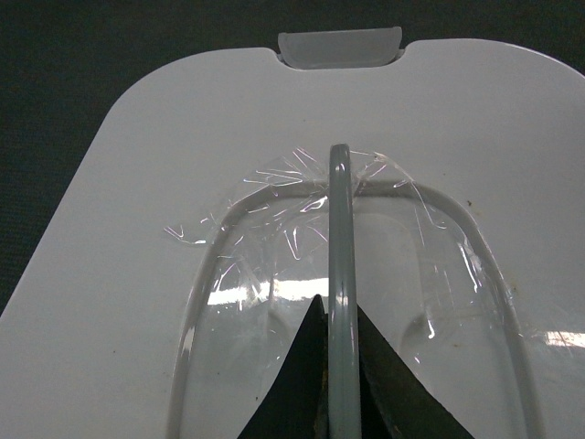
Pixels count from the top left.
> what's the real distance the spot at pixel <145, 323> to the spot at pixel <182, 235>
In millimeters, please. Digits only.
33
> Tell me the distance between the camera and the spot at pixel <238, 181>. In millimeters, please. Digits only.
148
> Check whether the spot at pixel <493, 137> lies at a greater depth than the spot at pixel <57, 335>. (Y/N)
Y.
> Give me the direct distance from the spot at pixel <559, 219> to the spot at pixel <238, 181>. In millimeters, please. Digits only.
115
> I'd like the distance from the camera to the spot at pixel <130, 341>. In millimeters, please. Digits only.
117
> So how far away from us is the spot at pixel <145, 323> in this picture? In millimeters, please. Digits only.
119
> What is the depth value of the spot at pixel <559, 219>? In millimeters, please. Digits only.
124
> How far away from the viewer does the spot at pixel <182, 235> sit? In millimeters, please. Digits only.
135
